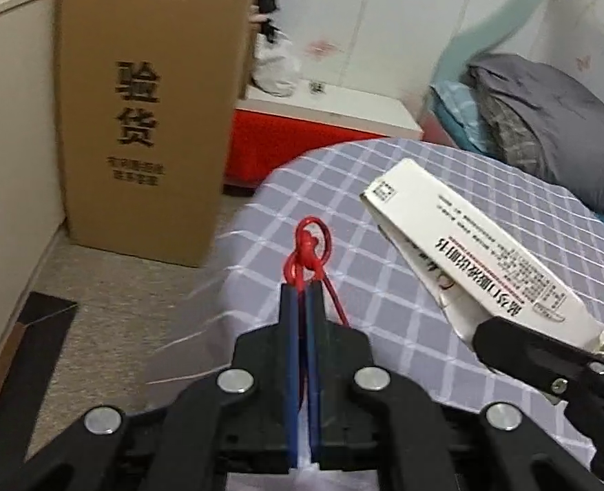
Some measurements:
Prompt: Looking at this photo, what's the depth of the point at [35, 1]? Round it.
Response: I'd say 0.6 m.

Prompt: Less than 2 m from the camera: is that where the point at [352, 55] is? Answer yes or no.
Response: yes

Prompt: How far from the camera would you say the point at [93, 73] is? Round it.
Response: I'd estimate 0.8 m.

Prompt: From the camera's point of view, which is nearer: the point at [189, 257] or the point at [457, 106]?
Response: That would be the point at [189, 257].

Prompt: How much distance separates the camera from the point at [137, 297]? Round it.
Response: Close to 1.1 m.

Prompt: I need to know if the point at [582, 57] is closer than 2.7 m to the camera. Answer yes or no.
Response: yes

